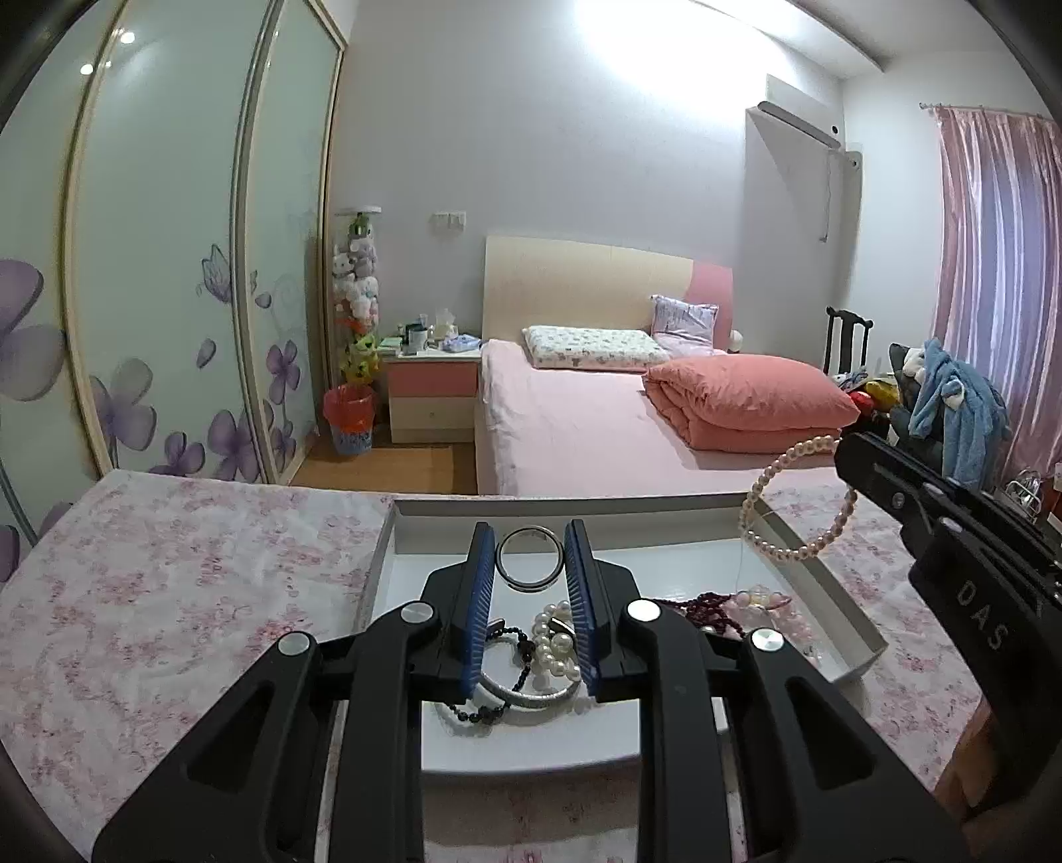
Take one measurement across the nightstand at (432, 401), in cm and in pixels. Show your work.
True size ≈ 46.4 cm
Endpoints: (432, 348), (433, 442)
Size in pixels = √((433 − 432)² + (442 − 348)²) = 94 px
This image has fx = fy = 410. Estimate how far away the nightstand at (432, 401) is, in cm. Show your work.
Distance = focal length × true size / size in pixels = 410 × 46.4 / 94 = 202.4 cm
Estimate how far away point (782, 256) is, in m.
2.171
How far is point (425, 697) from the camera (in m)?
0.064
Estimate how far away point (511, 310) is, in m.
2.049
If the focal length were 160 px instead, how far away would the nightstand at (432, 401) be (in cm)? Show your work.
Distance = focal length × true size / size in pixels = 160 × 46.4 / 94 = 79.0 cm
